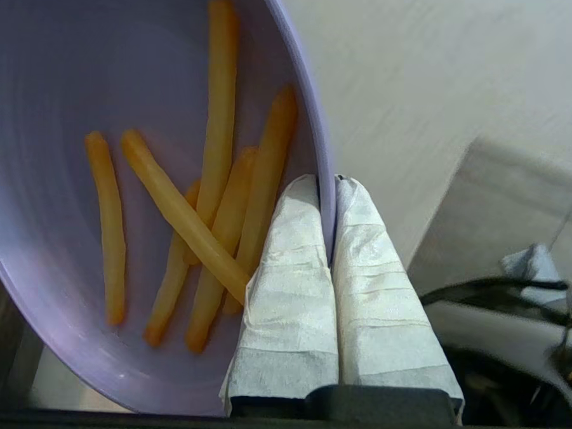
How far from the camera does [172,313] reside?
18.3 cm

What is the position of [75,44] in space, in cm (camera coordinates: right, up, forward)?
(-9.0, 7.3, 17.3)

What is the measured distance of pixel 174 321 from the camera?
0.184 meters

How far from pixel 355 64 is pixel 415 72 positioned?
41 mm

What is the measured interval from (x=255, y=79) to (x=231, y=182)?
3.9 centimetres

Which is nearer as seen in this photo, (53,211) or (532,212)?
(53,211)

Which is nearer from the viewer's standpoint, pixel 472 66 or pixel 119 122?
pixel 119 122

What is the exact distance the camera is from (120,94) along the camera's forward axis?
17.5 centimetres

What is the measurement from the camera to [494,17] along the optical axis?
26.0cm

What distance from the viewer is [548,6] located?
25.2cm

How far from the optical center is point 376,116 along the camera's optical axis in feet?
0.933

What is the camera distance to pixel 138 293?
0.192m

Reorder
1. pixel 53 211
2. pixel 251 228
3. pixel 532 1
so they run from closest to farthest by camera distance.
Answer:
1. pixel 251 228
2. pixel 53 211
3. pixel 532 1

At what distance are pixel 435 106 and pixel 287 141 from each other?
173 millimetres

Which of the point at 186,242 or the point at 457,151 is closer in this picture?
the point at 186,242

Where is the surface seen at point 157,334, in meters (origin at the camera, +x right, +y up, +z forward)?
(-0.058, -0.054, 0.183)

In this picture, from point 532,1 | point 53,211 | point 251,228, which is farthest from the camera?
point 532,1

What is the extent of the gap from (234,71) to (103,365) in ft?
0.463

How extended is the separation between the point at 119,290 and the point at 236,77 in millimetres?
111

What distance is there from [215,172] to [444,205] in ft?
0.597

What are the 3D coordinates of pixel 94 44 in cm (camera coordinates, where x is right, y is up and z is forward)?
(-8.1, 7.2, 17.1)

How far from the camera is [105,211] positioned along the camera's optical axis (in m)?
0.185

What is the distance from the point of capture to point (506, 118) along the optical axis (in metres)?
0.264
